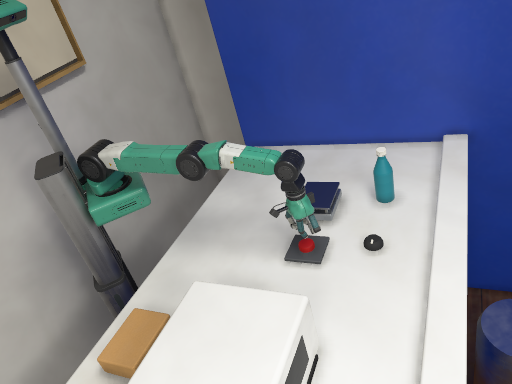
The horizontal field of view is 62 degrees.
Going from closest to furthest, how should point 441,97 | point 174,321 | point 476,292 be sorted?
point 174,321 → point 441,97 → point 476,292

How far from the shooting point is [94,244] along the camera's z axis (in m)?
1.508

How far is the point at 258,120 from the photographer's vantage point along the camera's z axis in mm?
1998

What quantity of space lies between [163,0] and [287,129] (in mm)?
1186

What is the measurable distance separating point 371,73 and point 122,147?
0.985 m

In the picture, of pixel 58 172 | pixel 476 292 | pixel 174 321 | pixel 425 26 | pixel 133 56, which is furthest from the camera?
pixel 133 56

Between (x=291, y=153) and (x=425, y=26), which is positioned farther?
(x=425, y=26)

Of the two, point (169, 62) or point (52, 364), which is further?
point (169, 62)

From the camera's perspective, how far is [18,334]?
5.742 feet

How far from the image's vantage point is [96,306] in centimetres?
212.3

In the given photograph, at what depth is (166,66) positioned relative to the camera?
2.580 metres

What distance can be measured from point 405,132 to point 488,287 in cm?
92.3

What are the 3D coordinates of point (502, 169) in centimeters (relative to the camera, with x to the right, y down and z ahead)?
(98.3, -9.0, 170.5)

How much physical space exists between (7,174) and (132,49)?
3.244ft

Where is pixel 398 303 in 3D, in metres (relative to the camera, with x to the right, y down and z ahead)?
(0.375, 0.294, 1.126)

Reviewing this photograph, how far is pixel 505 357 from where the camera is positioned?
1371mm

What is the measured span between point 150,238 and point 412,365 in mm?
1796

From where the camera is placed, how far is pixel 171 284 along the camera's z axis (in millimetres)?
1401

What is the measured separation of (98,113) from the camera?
6.916ft

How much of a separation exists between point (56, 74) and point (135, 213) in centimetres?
83.6

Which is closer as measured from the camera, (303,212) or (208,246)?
(303,212)

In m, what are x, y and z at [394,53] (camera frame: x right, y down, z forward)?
(0.518, -0.518, 1.600)

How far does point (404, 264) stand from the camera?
4.046ft
